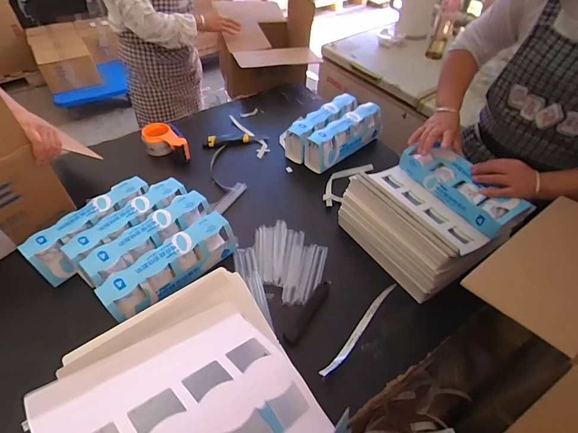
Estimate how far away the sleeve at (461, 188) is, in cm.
80.8
